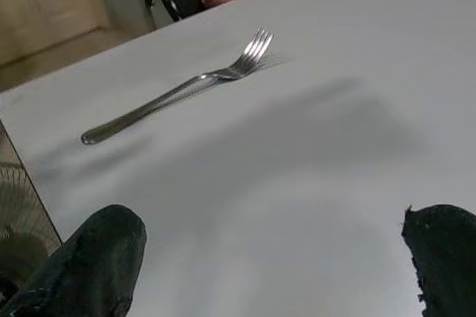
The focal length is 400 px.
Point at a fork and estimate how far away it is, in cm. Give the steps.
Location: (178, 90)
Edges: (101, 141), (270, 42)
Size in pixels = √((270 − 101)² + (141 − 42)²) = 196 px
Physical size ≈ 20.5 cm
Distance = focal length × physical size ÷ size in pixels = 400 × 20.5 ÷ 196 = 41.8 cm
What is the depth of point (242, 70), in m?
0.42
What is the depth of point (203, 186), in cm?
30.8
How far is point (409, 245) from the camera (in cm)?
10.1
